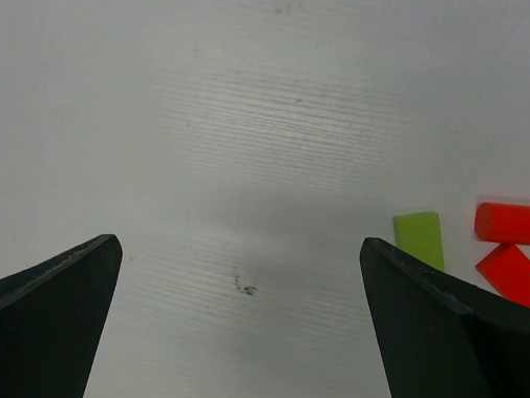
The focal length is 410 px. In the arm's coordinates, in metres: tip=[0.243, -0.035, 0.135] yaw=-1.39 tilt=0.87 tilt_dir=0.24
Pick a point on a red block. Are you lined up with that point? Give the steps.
Red block: at (514, 224)
Where the gripper would land if it went straight down: (259, 221)
Offset right in the picture ≈ 0.152 m
Offset up in the picture ≈ 0.001 m
Picture right, in the arm's axes = (cos(yaw), sin(yaw)) = (cos(-1.39), sin(-1.39)) = (0.180, -0.984)
Picture up, in the arm's axes = (-sin(yaw), cos(yaw)) = (0.984, 0.180)
Move = offset right × picture right + offset up × picture up = 0.152 × (0.180, -0.984) + 0.001 × (0.984, 0.180) = (0.028, -0.149) m
Target = tip + move = (0.243, -0.035) + (0.028, -0.149) = (0.271, -0.184) m
Distance to move = √(0.028² + (-0.149)²) = 0.152 m
Lined up (within 0.02 m)? 0.152 ≥ 0.02, so no
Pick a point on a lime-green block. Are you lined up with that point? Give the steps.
Lime-green block: at (417, 229)
Where the gripper would land if it went straight down: (259, 221)
Offset right in the picture ≈ 0.099 m
Offset up in the picture ≈ -0.004 m
Picture right, in the arm's axes = (cos(yaw), sin(yaw)) = (cos(-1.39), sin(-1.39)) = (0.180, -0.984)
Picture up, in the arm's axes = (-sin(yaw), cos(yaw)) = (0.984, 0.180)
Move = offset right × picture right + offset up × picture up = 0.099 × (0.180, -0.984) + (-0.004) × (0.984, 0.180) = (0.014, -0.098) m
Target = tip + move = (0.243, -0.035) + (0.014, -0.098) = (0.257, -0.133) m
Distance to move = √(0.014² + (-0.098)²) = 0.099 m
Lined up (within 0.02 m)? 0.099 ≥ 0.02, so no
